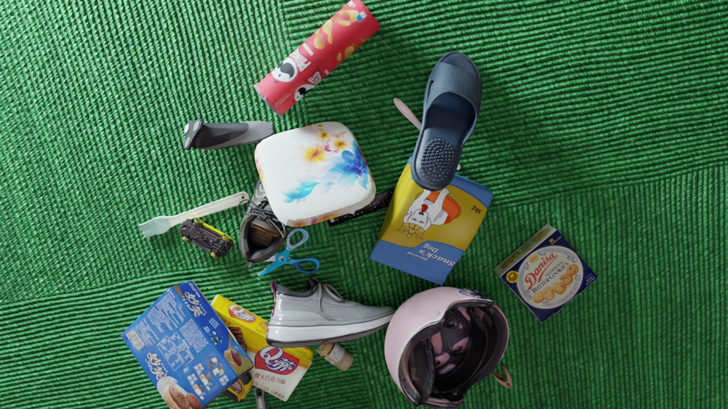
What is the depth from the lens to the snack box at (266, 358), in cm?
104.3
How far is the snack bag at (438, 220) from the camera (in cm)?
96.2
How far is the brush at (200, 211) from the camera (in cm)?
99.3
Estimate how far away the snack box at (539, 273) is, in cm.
103.5
